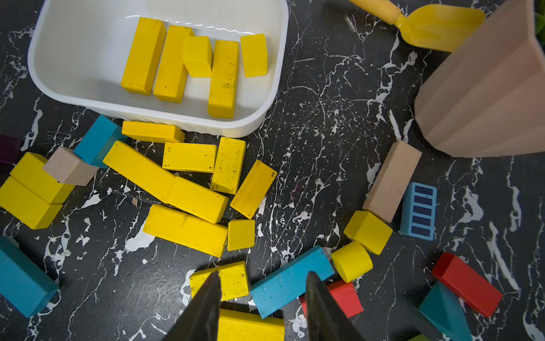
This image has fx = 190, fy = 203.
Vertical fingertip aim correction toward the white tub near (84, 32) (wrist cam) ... up
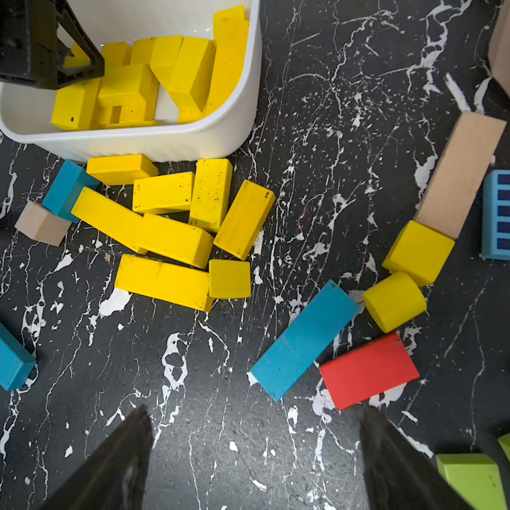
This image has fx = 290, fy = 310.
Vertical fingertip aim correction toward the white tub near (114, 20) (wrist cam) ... up
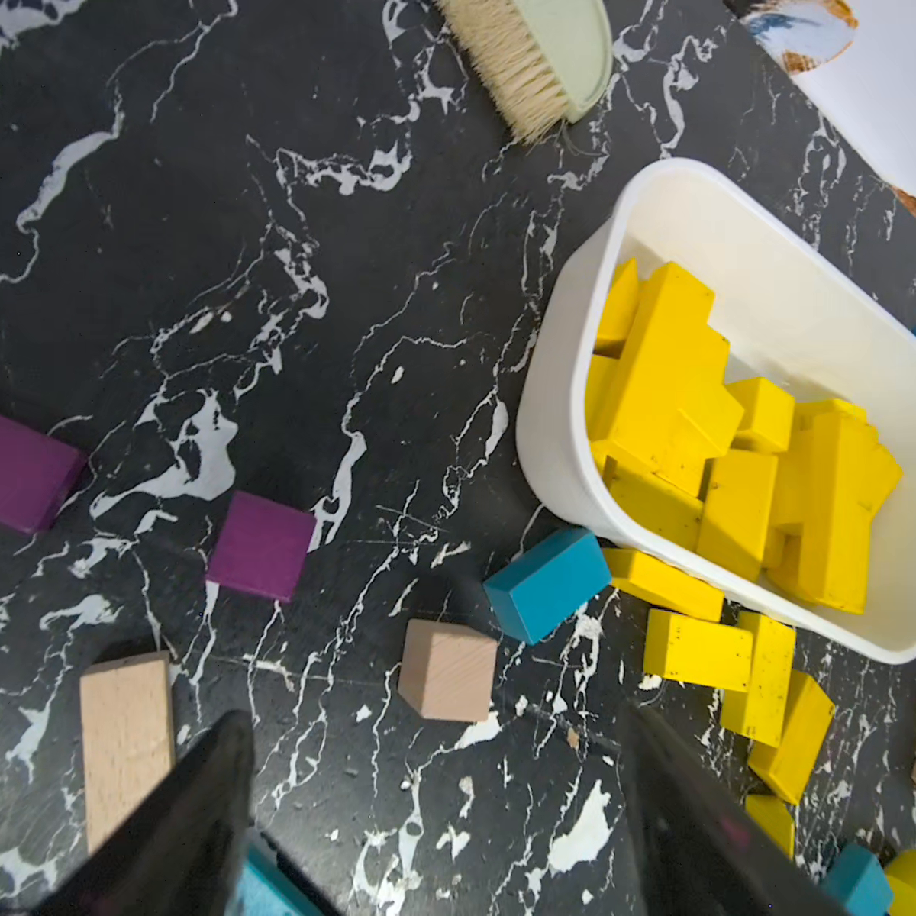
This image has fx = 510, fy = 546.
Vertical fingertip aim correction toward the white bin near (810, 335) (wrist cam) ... up
